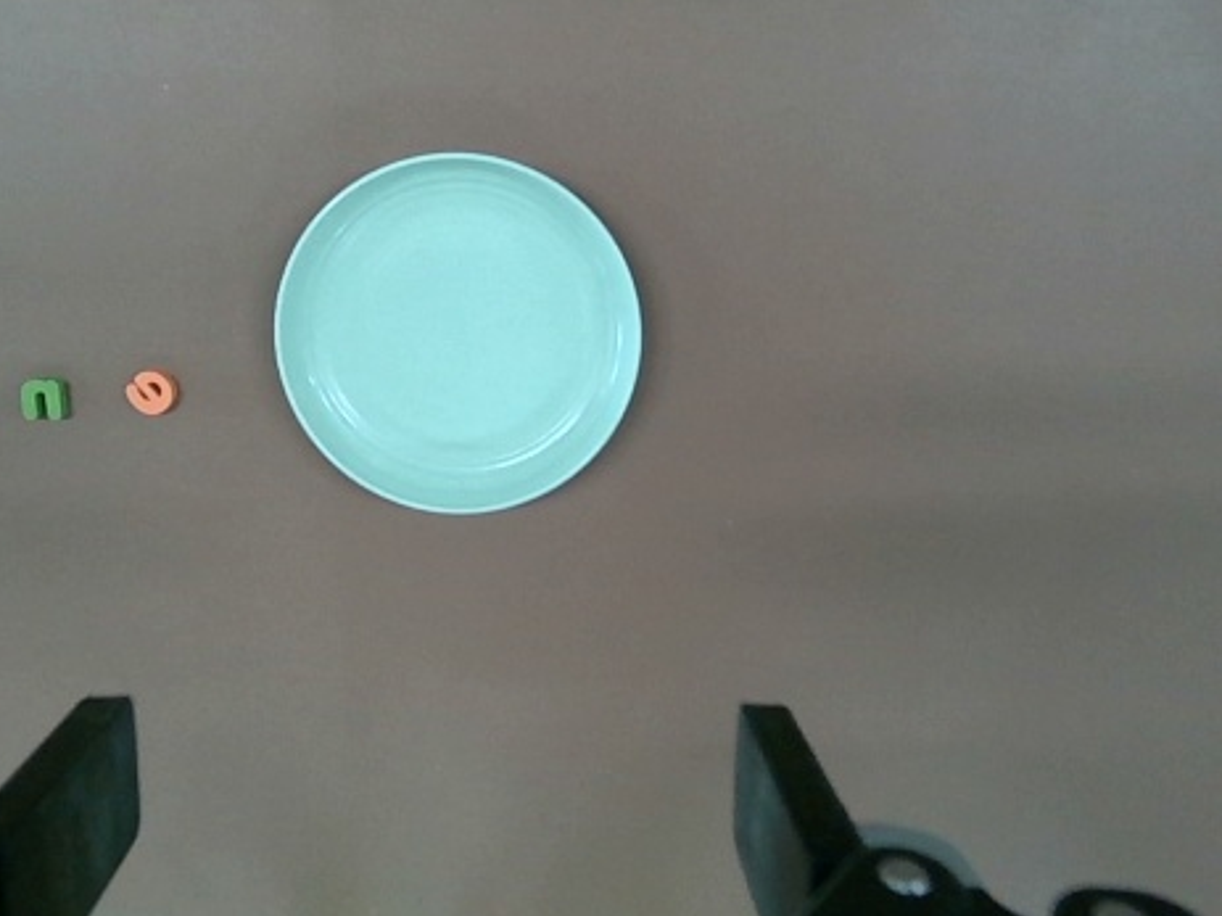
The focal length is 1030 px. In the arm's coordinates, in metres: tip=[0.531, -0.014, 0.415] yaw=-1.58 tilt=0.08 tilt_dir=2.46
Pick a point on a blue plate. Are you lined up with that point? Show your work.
Blue plate: pixel (457, 323)
Spot straight below the gripper: (524, 329)
Error right in the image ≈ -0.037 m
Error up in the image ≈ 0.004 m
Image right, in the arm's axes = (cos(yaw), sin(yaw)) = (cos(-1.58), sin(-1.58)) = (-0.009, -1.000)
Image up, in the arm's axes = (-sin(yaw), cos(yaw)) = (1.000, -0.009)
Move = error right × image right + error up × image up = -0.037 × (-0.009, -1.000) + 0.004 × (1.000, -0.009) = (0.004, 0.037) m
Goal = tip + move = (0.531, -0.014) + (0.004, 0.037) = (0.535, 0.023) m
Length of the move = √(0.004² + 0.037²) = 0.037 m
Lined up (within 0.02 m)? 0.037 ≥ 0.02, so no
